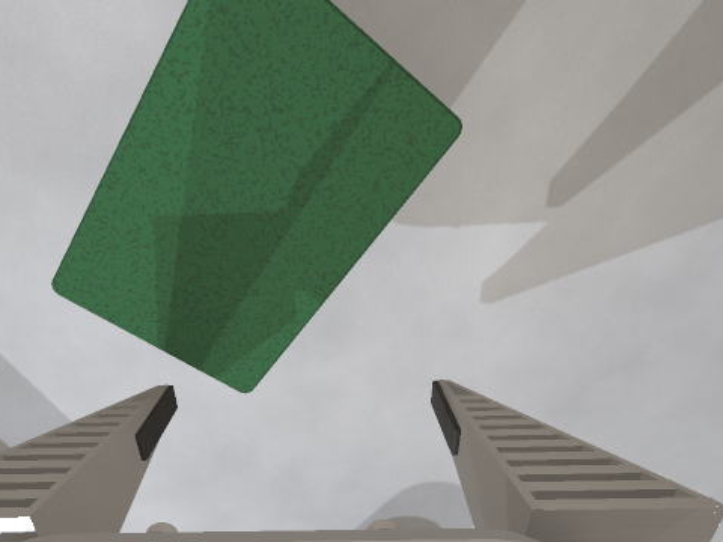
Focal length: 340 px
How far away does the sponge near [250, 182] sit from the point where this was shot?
About 8.4 centimeters.
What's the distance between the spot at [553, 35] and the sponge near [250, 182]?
About 9.6 centimeters.
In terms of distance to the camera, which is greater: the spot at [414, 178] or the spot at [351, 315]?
The spot at [351, 315].
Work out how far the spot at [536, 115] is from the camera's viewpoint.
About 11.1 centimeters.
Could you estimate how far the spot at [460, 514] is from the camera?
About 17.8 centimeters.
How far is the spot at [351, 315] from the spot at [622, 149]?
About 10.4 centimeters.
